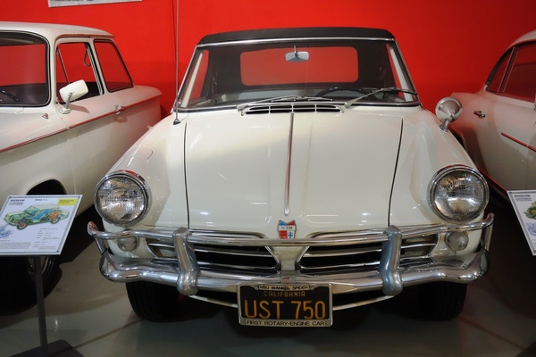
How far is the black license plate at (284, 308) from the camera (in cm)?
205.4
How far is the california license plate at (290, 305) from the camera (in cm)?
205.4
